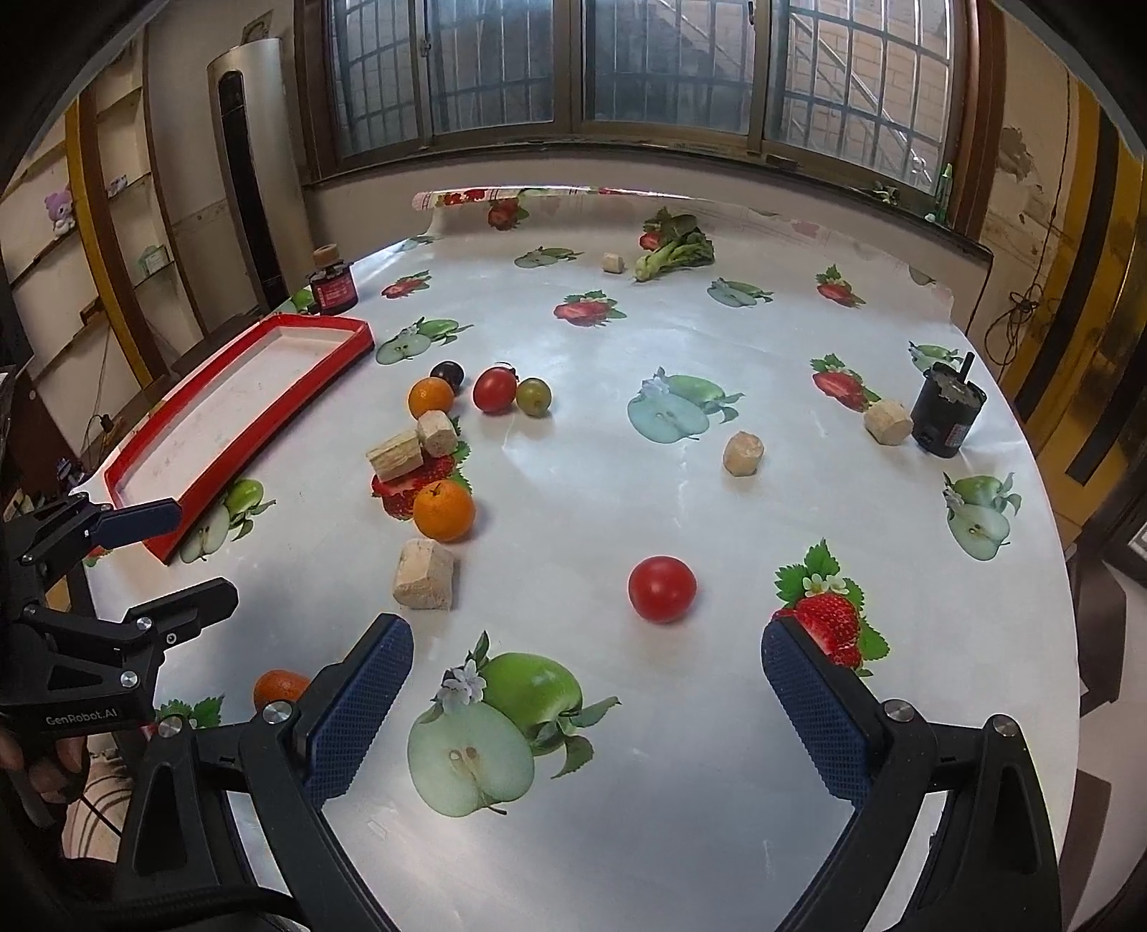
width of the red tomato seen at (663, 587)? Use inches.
1.3 inches

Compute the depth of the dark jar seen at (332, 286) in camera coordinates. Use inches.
17.5 inches

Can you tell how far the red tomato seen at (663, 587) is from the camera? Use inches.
7.9 inches

